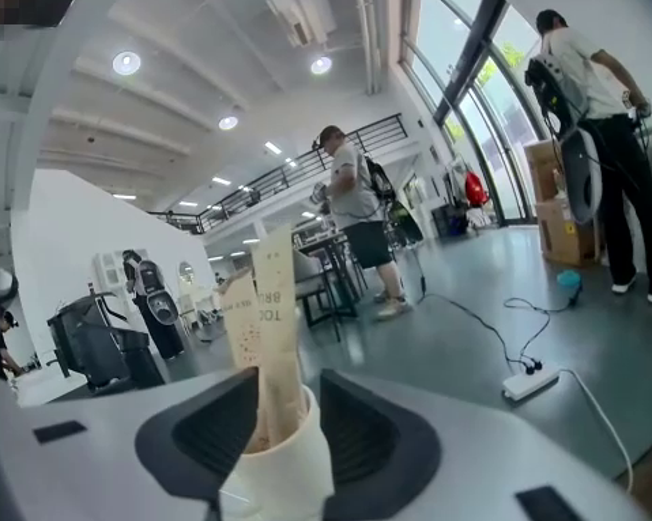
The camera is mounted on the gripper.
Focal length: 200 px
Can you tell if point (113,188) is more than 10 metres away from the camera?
No

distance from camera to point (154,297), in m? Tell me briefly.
About 2.09 metres.

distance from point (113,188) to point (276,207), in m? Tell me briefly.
Just about 6.58 metres.

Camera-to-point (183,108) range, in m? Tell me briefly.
Maybe 4.35 metres.

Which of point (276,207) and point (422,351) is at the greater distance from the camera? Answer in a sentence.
Point (276,207) sits farther back.

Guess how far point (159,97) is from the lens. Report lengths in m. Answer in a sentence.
The depth is 3.63 metres.

